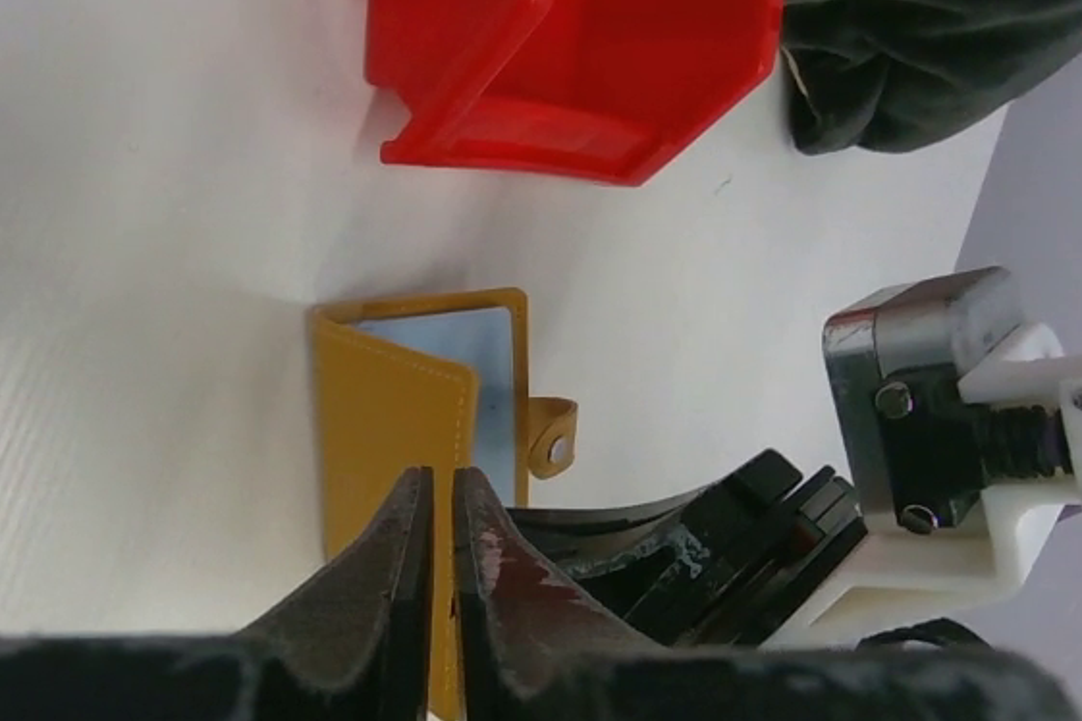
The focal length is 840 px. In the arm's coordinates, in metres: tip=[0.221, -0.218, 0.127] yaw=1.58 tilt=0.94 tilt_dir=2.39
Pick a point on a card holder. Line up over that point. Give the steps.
Card holder: at (425, 401)
Where the gripper would land: (152, 372)
Gap right in the picture ≈ 0.050 m
Gap up in the picture ≈ -0.007 m
Picture right, in the arm's axes = (cos(yaw), sin(yaw)) = (cos(1.58), sin(1.58)) = (-0.009, 1.000)
Picture up, in the arm's axes = (-sin(yaw), cos(yaw)) = (-1.000, -0.009)
Move = gap right * picture right + gap up * picture up = 0.050 * (-0.009, 1.000) + (-0.007) * (-1.000, -0.009) = (0.007, 0.050) m
Target = tip + move = (0.221, -0.218) + (0.007, 0.050) = (0.228, -0.168) m
Length of the move = sqrt(0.007^2 + 0.050^2) = 0.050 m
Already lined up (within 0.02 m)? 0.050 >= 0.02, so no
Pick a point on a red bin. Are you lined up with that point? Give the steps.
Red bin: at (573, 35)
Where the gripper would land: (152, 372)
Gap right in the picture ≈ 0.168 m
Gap up in the picture ≈ 0.101 m
Picture right, in the arm's axes = (cos(yaw), sin(yaw)) = (cos(1.58), sin(1.58)) = (-0.009, 1.000)
Picture up, in the arm's axes = (-sin(yaw), cos(yaw)) = (-1.000, -0.009)
Move = gap right * picture right + gap up * picture up = 0.168 * (-0.009, 1.000) + 0.101 * (-1.000, -0.009) = (-0.103, 0.167) m
Target = tip + move = (0.221, -0.218) + (-0.103, 0.167) = (0.118, -0.051) m
Length of the move = sqrt((-0.103)^2 + 0.167^2) = 0.196 m
Lined up (within 0.02 m)? 0.196 >= 0.02, so no
